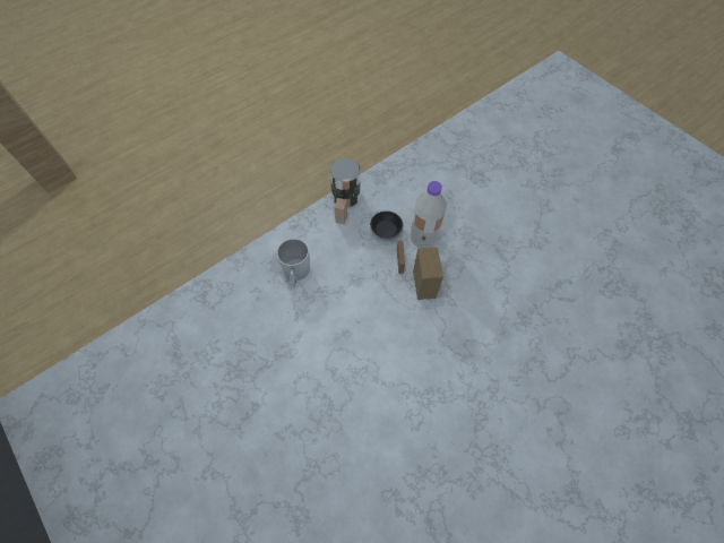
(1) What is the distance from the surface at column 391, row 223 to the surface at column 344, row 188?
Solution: Approx. 148 mm
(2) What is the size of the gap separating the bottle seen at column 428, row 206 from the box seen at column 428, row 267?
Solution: Approx. 61 mm
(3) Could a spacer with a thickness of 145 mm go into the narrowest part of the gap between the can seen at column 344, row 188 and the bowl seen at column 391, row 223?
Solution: No
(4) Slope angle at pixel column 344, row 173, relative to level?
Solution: Approx. 2°
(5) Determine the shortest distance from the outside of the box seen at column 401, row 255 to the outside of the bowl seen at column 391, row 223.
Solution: Approx. 21 mm
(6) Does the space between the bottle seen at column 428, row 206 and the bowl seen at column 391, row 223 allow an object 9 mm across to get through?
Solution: Yes
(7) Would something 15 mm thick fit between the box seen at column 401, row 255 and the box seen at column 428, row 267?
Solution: Yes
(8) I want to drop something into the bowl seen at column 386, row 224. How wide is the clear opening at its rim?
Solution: Approx. 75 mm
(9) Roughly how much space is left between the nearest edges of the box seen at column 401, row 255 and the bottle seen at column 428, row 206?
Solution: Approx. 34 mm
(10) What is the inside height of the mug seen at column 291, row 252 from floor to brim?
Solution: Approx. 75 mm
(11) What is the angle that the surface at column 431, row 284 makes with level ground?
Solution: Approx. 90°
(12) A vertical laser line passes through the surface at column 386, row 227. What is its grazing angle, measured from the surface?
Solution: Approx. 90°
